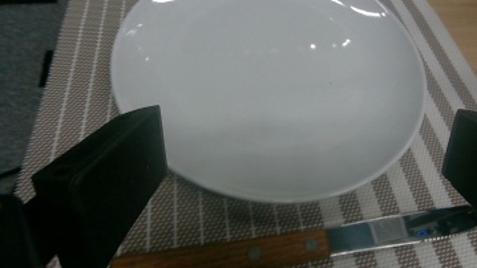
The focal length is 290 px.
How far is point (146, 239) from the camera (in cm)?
14.0
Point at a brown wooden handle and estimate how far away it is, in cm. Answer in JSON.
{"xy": [294, 248], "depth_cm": 13.7}
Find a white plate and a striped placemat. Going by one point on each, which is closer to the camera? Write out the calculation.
White plate: pixel (273, 59), depth ≈ 20.6 cm
Striped placemat: pixel (190, 216), depth ≈ 14.8 cm
Comparison: 14.8 < 20.6
Answer: striped placemat
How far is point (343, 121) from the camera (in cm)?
18.5
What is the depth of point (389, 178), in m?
0.172
